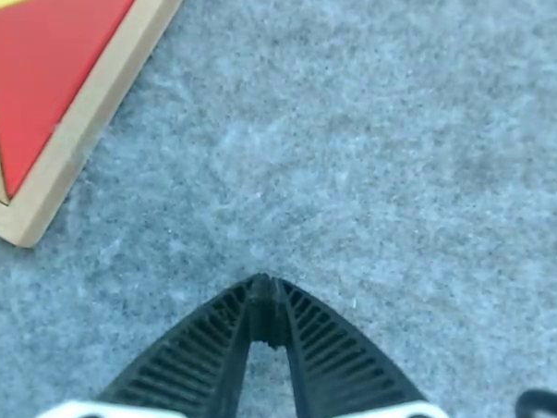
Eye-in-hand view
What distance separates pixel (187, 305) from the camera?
I'd say 13.9 cm.
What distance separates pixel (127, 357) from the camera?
I'd say 13.9 cm.
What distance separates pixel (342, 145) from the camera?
I'd say 14.0 cm.
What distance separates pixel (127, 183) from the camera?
I'd say 14.8 cm.
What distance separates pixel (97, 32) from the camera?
I'd say 14.8 cm.
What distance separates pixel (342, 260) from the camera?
I'd say 13.5 cm.
